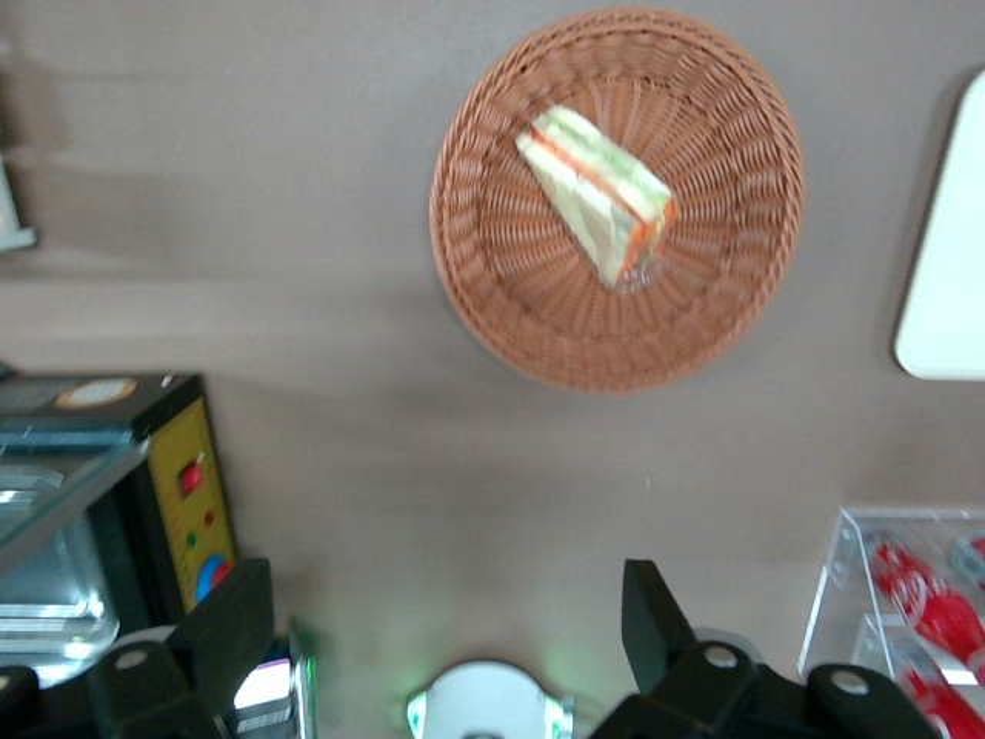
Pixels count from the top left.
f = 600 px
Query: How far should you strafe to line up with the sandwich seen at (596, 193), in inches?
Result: Right: 3.3in.
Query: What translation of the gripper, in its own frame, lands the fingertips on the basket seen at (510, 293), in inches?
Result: Right: 1.0in, up: 2.5in, forward: 15.2in.
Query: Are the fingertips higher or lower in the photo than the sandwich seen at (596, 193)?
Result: Lower.
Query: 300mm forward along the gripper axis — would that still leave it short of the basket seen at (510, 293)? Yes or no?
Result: Yes.
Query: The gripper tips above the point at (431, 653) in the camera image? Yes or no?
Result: Yes.
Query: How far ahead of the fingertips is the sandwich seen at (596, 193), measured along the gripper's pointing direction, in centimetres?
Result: Around 28.0cm.
